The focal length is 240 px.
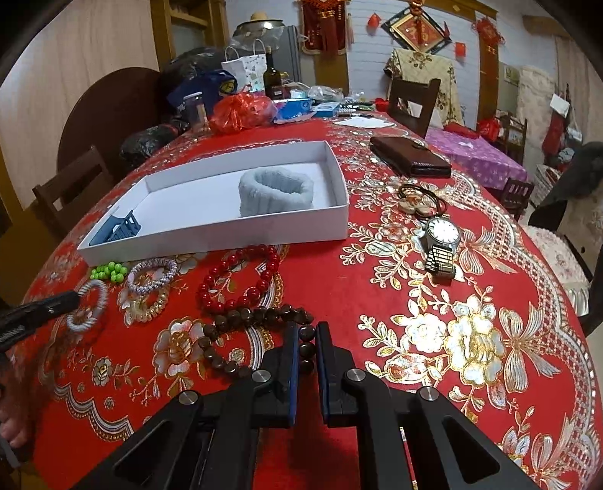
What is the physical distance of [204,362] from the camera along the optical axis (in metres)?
0.127

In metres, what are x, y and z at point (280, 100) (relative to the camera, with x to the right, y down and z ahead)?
(-0.063, -0.449, 0.634)

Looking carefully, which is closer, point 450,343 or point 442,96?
point 450,343

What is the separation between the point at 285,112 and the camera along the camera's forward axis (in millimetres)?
654

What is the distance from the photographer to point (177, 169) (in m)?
0.361

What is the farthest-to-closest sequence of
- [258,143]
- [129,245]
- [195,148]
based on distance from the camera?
[195,148] → [258,143] → [129,245]

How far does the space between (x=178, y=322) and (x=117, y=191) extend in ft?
1.741

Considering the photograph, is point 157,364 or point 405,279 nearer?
point 157,364

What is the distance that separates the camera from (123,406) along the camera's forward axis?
0.320ft

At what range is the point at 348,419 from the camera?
5.6 cm

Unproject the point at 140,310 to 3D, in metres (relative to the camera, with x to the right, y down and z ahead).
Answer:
(-0.138, 0.052, 0.163)

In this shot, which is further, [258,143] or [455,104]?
[455,104]

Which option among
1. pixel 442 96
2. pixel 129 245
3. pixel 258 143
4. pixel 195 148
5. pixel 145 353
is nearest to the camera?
pixel 145 353

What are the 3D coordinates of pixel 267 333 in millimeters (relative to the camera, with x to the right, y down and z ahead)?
(-21, 56, 142)

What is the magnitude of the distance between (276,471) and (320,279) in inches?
5.16

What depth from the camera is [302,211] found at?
18.2 centimetres

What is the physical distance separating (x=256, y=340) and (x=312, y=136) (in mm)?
491

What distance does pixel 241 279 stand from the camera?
181 millimetres

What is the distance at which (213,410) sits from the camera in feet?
0.183

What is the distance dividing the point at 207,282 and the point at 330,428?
13.8 cm

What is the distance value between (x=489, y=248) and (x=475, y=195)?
0.120 metres

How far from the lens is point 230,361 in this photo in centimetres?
12.4

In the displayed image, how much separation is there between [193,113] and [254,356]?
3.052 ft
